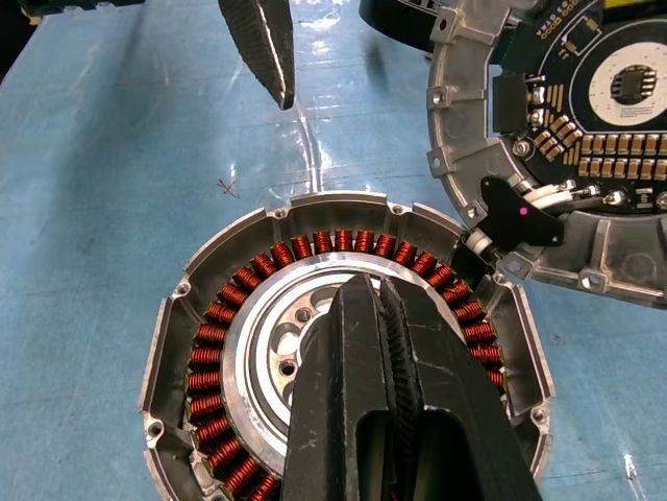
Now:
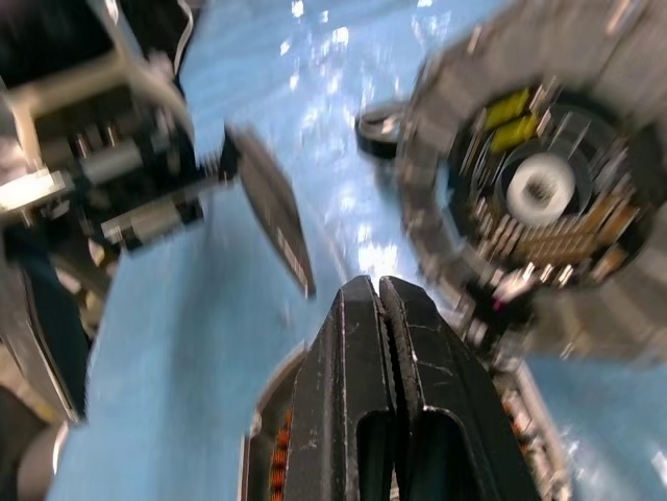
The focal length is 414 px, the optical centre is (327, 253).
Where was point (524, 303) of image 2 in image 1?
[555, 218]
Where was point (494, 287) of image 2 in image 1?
[526, 190]
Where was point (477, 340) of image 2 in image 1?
[478, 248]
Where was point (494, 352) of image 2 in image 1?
[493, 266]
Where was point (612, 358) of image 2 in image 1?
[636, 298]
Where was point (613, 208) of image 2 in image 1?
out of view
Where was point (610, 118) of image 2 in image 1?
out of view
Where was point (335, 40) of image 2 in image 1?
out of view
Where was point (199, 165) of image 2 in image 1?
out of view
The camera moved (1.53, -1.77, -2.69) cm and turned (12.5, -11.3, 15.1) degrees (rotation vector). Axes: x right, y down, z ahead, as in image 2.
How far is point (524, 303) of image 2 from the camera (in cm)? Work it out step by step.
Match in image 1: (555, 218)
Lens distortion: small
Without the rotation = (555, 218) rotated by (-12.5, 11.3, -15.1) degrees = (664, 232)
Disparity in x = 664 - 524 = 140 px
Pixels from centre = 664 - 327 = 337 px
Depth = (focal length * move right - pixels from centre * move ahead) / disparity = (414 * 1.53 - 337 * (-2.69)) / 140 = (633.42 - (-906.53)) / 140 = 1539.95 / 140 = 11.0 cm
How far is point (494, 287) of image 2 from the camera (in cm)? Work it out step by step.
Match in image 1: (526, 190)
Lens distortion: small
Without the rotation = (526, 190) rotated by (-12.5, 11.3, -15.1) degrees = (616, 212)
Disparity in x = 616 - 494 = 122 px
Pixels from centre = 616 - 327 = 289 px
Depth = (focal length * move right - pixels from centre * move ahead) / disparity = (414 * 1.53 - 289 * (-2.69)) / 122 = (633.42 - (-777.41)) / 122 = 1410.83 / 122 = 11.6 cm
